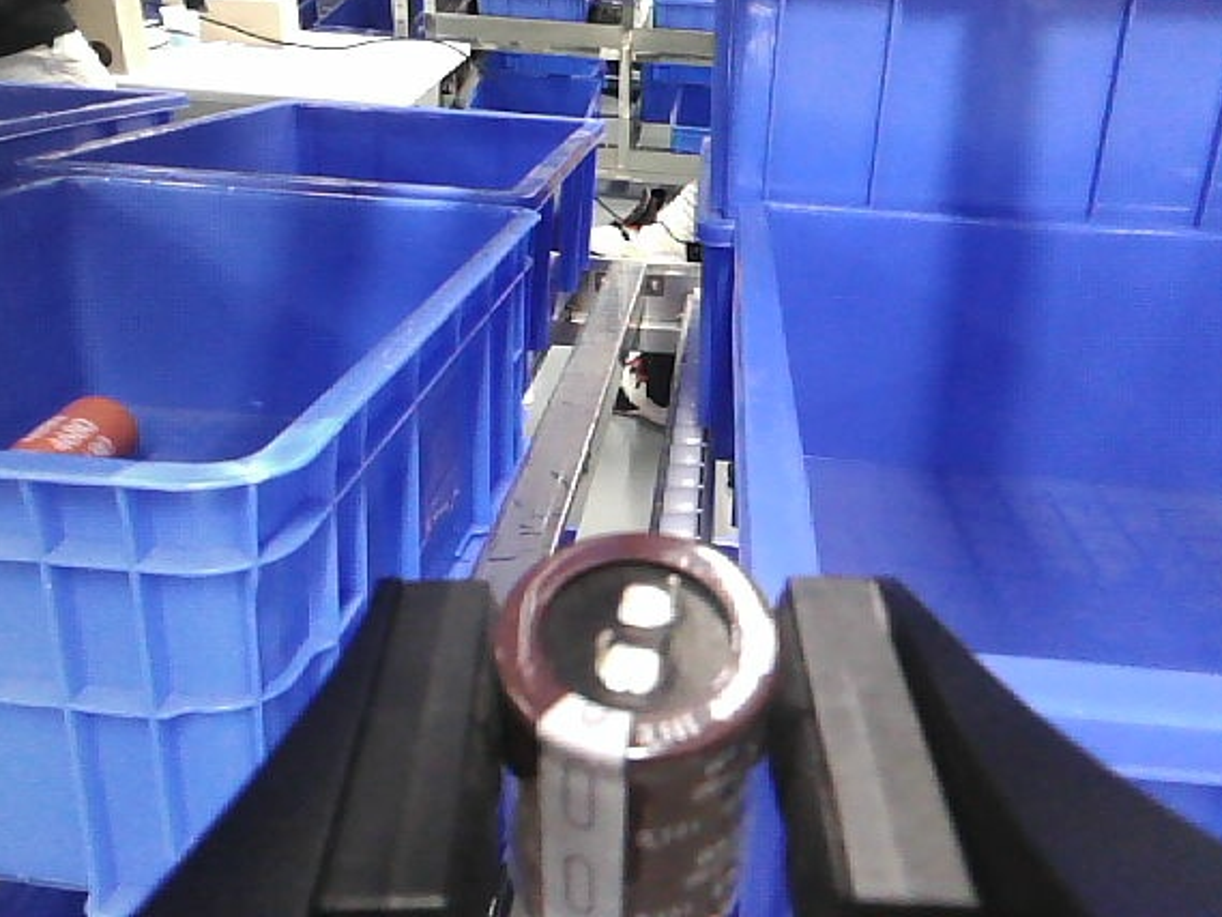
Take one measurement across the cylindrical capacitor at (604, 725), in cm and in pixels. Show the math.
Actual size: about 2.1 cm
Edges: (514, 725), (759, 725)
Apparent size = 759 - 514 = 245 px
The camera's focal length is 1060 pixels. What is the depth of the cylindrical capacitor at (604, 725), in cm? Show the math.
Depth = focal length * actual size / apparent size = 1060 * 2.1 / 245 = 9.1 cm
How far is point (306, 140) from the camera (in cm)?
100.9
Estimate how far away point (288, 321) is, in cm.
70.1
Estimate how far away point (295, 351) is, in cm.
71.3
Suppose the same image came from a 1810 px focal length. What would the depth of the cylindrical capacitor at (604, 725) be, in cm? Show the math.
Depth = focal length * actual size / apparent size = 1810 * 2.1 / 245 = 15.5 cm
